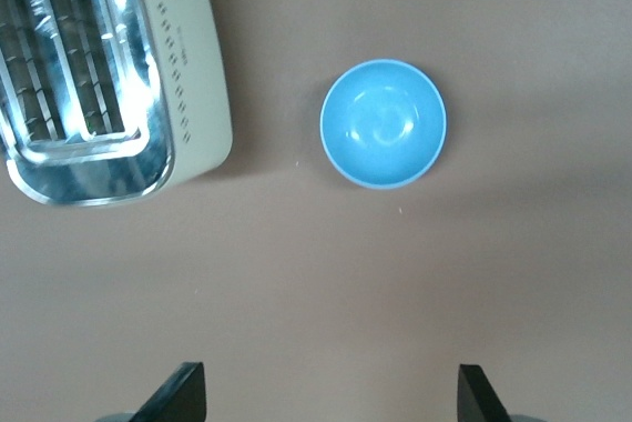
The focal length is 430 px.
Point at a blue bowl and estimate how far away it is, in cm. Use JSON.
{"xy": [383, 117], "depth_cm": 49.1}
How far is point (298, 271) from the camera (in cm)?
56.9
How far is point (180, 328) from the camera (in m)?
0.60
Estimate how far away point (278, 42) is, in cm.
48.7
